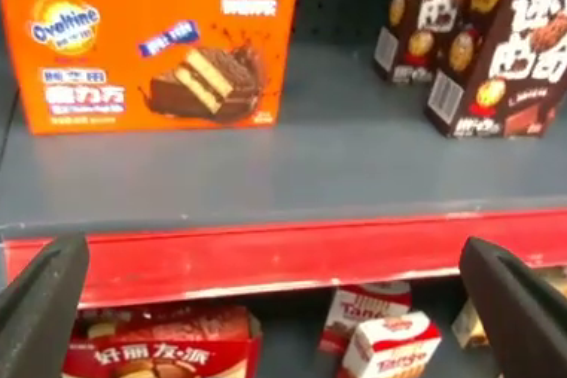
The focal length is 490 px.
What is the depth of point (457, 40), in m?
0.34
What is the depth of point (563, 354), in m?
0.08
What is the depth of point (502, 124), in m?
0.36
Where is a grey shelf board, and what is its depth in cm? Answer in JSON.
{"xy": [353, 159], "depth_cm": 32.1}
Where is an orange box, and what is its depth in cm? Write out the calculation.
Pixel: (142, 61)
Endpoints: (14, 64), (284, 64)
Span in the image = 284 - 14 = 270 px
True span ≈ 16.0 cm
Depth = focal length × true span / span in the image = 490 × 16.0 / 270 = 29.0 cm
